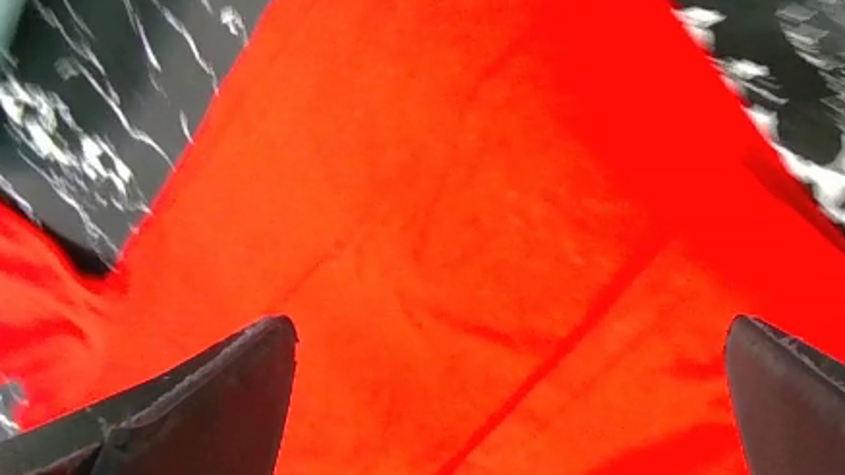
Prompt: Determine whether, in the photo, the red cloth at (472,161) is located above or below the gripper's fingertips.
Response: above

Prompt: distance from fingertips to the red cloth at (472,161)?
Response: 7.8 in

